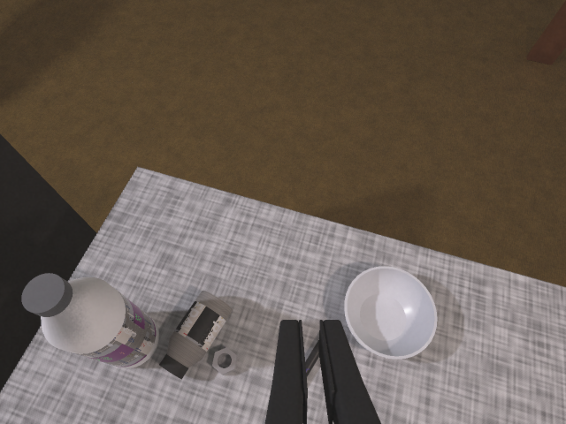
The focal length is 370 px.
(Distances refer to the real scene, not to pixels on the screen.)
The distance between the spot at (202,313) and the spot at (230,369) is 7.1 cm.
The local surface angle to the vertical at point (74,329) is 26°.
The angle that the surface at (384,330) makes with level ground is 0°.
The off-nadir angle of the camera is 28°.
